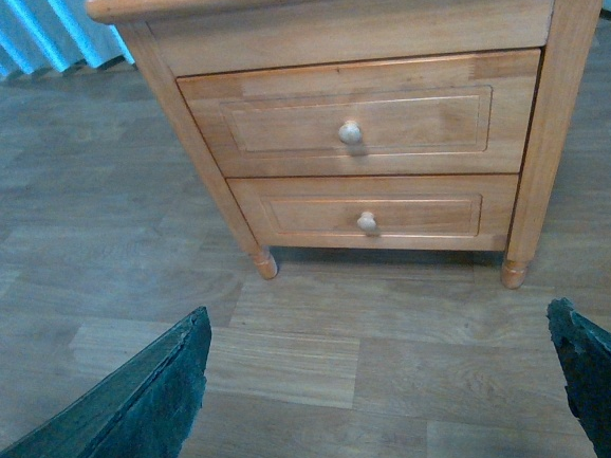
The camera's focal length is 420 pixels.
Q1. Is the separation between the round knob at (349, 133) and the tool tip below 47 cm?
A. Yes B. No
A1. A

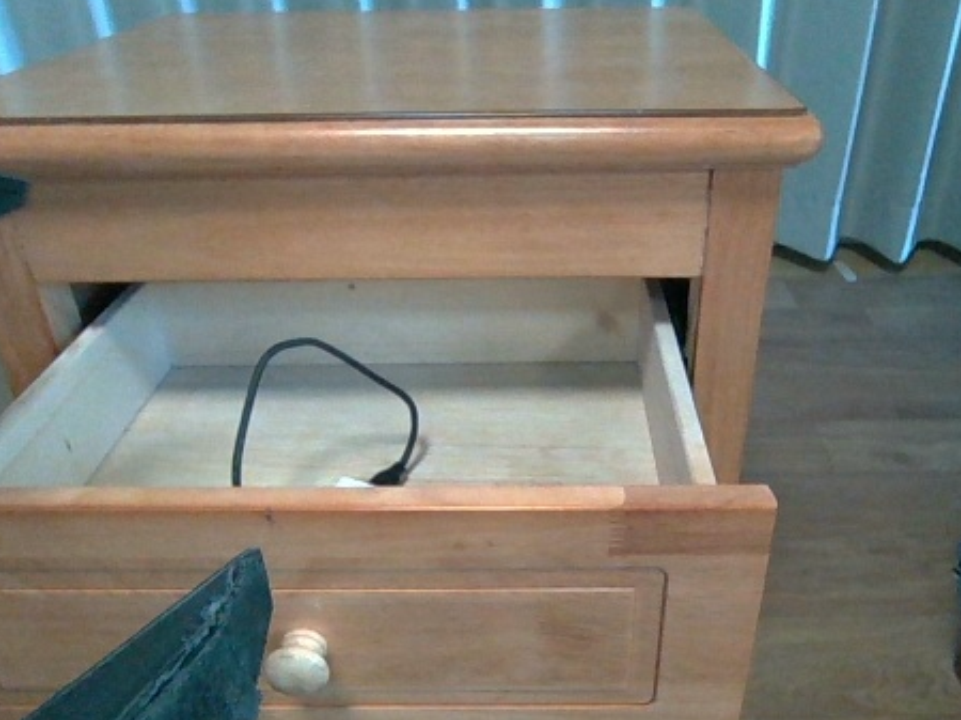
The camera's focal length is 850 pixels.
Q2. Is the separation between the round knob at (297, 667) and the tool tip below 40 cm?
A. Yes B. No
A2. A

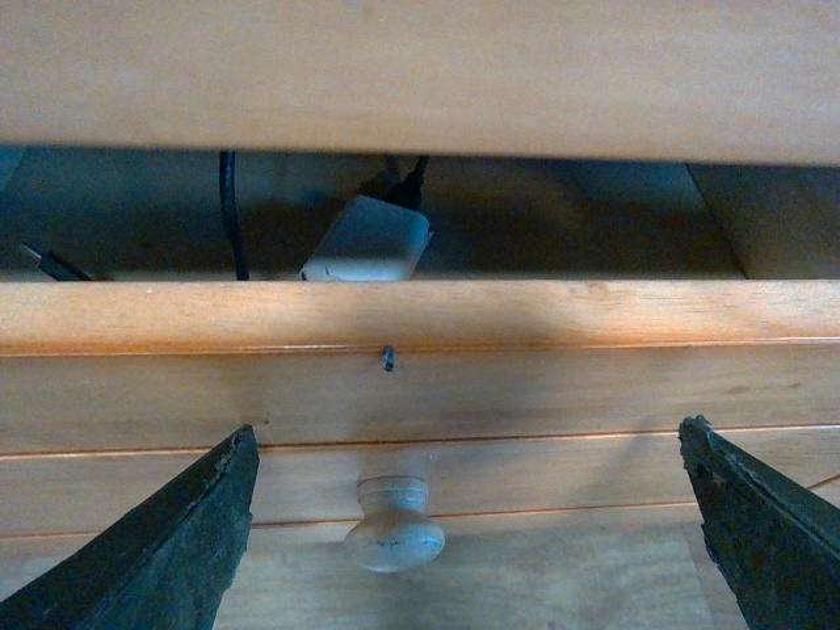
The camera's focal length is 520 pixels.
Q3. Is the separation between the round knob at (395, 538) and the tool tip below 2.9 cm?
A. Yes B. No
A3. B

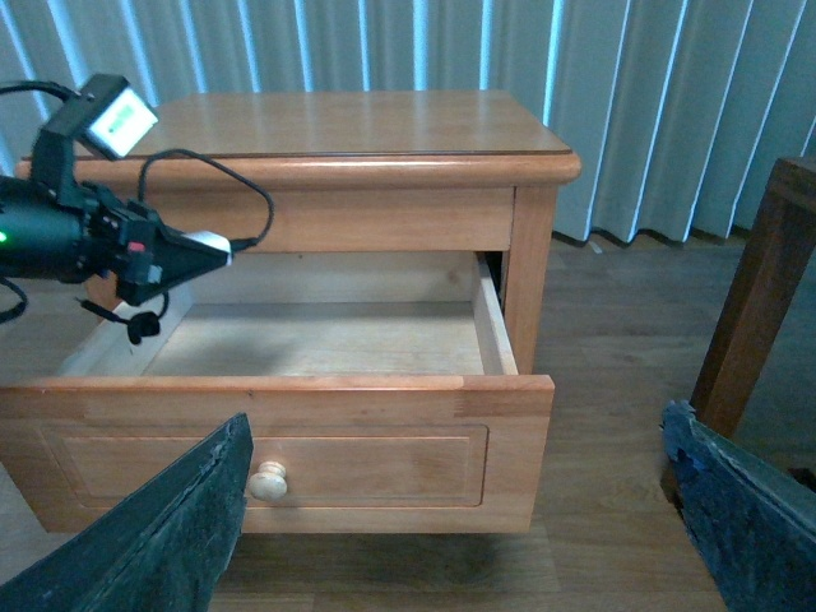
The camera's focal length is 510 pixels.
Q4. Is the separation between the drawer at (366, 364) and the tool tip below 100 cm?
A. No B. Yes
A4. B

